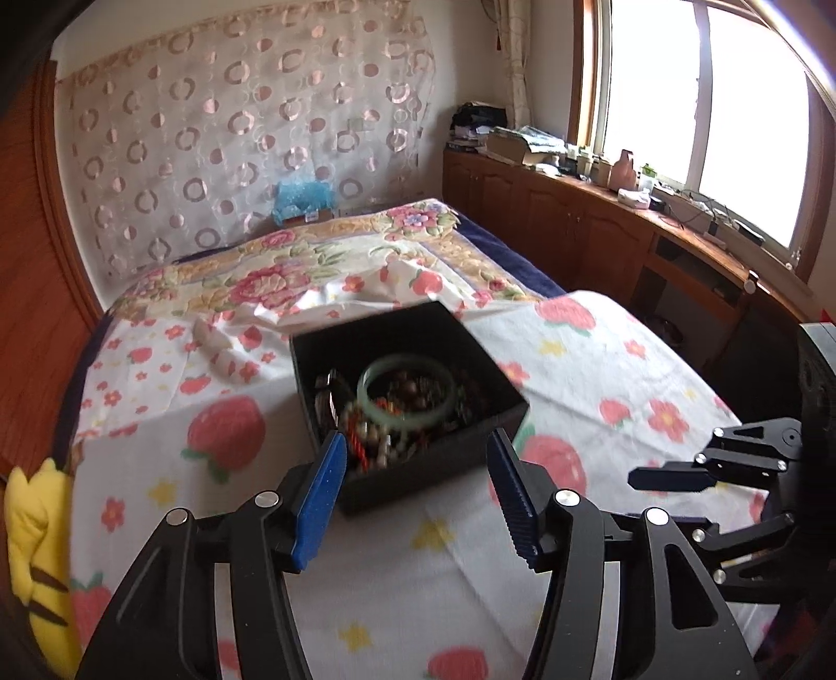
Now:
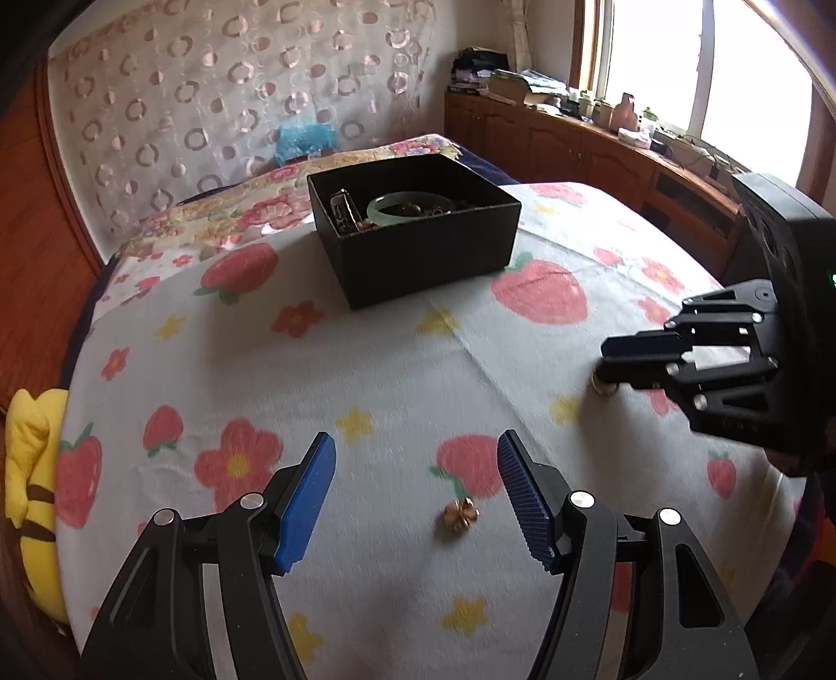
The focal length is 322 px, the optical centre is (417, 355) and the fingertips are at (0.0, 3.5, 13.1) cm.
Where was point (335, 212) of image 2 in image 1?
[320, 420]
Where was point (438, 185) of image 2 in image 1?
[436, 342]
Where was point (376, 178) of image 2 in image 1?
[369, 335]
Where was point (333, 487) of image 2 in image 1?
out of view
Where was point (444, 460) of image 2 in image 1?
[434, 668]
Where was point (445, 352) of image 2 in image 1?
[438, 570]
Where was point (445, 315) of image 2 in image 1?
[440, 525]
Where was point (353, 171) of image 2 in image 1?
[344, 329]
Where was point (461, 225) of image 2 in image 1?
[460, 446]
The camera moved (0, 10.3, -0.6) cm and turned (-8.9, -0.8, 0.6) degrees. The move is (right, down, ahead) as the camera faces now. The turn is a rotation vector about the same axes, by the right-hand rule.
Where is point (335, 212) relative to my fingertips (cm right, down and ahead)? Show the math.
In image 1: (320, 420)
Lens distortion: too large to triangulate
Depth by eye ≈ 19.2 cm
Right of the camera ≈ -5.4 cm
Down from the camera ≈ -9.4 cm
From the fingertips = (right, down, depth) - fingertips = (-5.4, -9.4, 19.2) - (0.0, 3.5, 13.1) = (-5.4, -12.9, 6.1) cm
Between the fingers? no
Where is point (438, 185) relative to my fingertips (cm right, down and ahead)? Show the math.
In image 1: (436, 342)
Lens distortion: too large to triangulate
Depth by eye ≈ 26.8 cm
Right of the camera ≈ 2.0 cm
Down from the camera ≈ -15.7 cm
From the fingertips = (right, down, depth) - fingertips = (2.0, -15.7, 26.8) - (0.0, 3.5, 13.1) = (2.0, -19.2, 13.7) cm
Between the fingers? no
